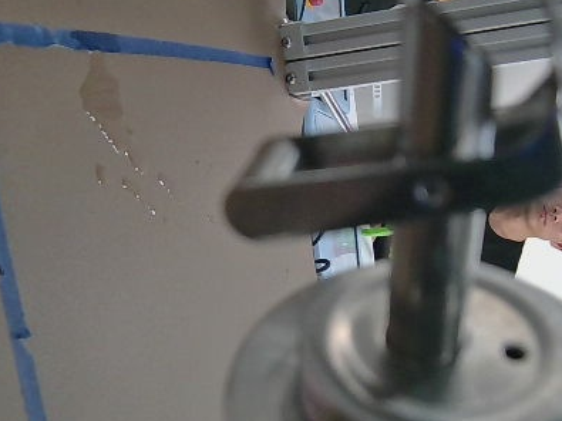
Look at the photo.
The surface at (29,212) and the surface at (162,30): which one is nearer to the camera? The surface at (29,212).
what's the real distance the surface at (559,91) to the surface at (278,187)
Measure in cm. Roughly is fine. 6 cm.
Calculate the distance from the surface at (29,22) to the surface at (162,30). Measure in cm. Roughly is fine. 12 cm.
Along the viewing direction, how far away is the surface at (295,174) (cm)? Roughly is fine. 13 cm.
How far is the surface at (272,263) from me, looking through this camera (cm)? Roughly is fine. 57 cm.
